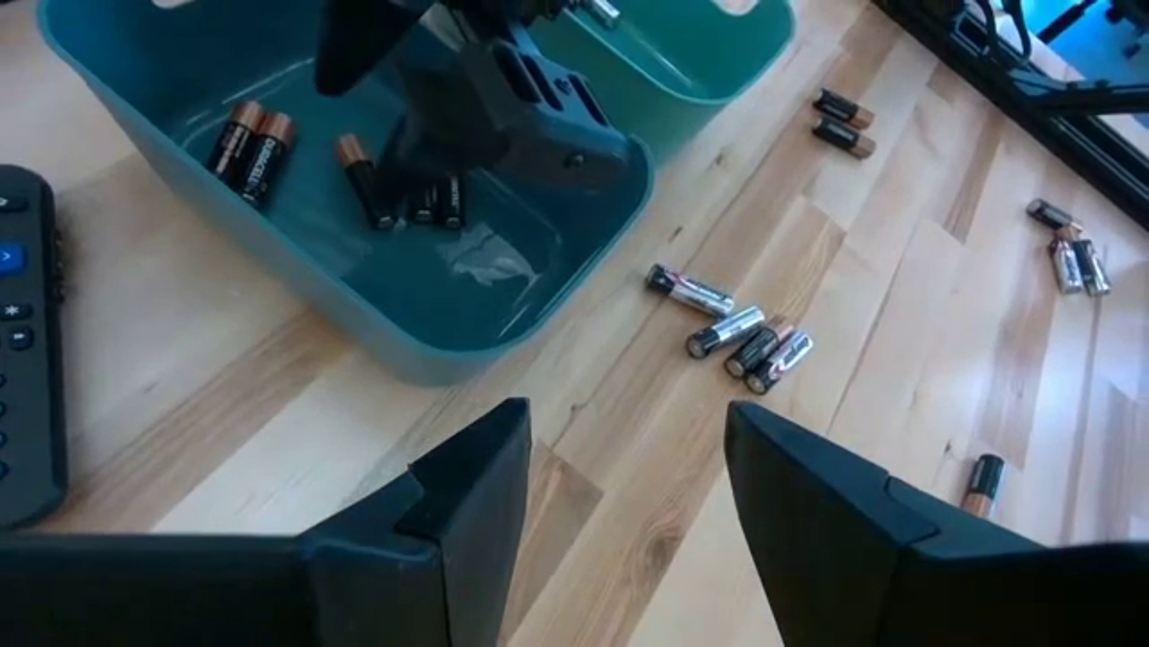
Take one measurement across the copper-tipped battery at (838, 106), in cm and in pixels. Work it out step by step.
Physical size ≈ 5.1 cm
Endpoints: (815, 95), (871, 123)
Size in pixels = √((871 − 815)² + (123 − 95)²) = 63 px
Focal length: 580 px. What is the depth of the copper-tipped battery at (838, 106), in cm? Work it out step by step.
Depth = focal length × physical size / size in pixels = 580 × 5.1 / 63 = 47.0 cm
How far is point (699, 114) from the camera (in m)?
0.288
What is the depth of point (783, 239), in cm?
37.9
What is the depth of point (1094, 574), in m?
0.039
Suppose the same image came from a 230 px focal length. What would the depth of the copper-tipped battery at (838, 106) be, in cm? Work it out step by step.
Depth = focal length × physical size / size in pixels = 230 × 5.1 / 63 = 18.6 cm
